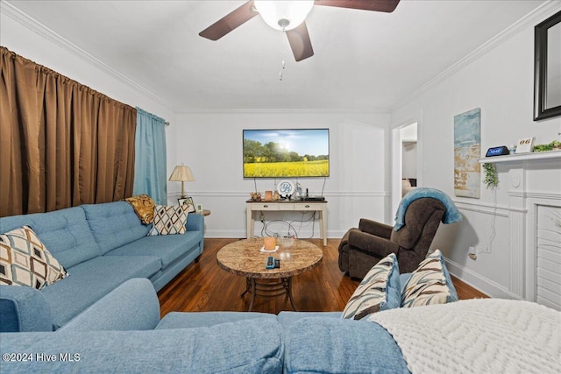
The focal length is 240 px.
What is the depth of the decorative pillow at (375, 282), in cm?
91.0
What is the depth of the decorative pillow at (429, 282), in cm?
84.5
